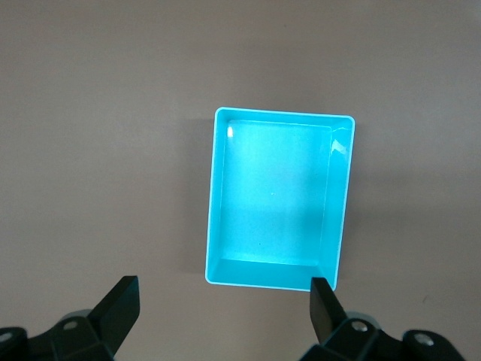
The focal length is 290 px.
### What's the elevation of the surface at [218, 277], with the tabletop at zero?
It's 0.080 metres up.

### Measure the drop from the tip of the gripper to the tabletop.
The drop is 0.458 metres.

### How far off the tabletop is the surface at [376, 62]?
Its height is 0.000 metres.

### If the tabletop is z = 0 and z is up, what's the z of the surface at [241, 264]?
Its height is 0.017 metres.

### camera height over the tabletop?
The camera is at 0.614 metres.

